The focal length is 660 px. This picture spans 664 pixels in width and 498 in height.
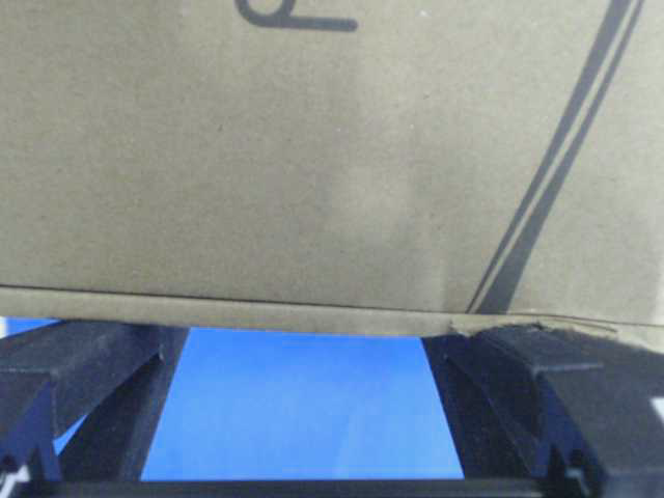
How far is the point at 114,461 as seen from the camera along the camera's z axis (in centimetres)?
12.0

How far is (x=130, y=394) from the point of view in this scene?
0.13 metres

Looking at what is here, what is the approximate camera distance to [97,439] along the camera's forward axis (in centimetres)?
12.4

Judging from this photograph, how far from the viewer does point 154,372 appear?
0.14m

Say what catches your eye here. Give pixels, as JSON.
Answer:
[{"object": "box", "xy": [310, 156]}]
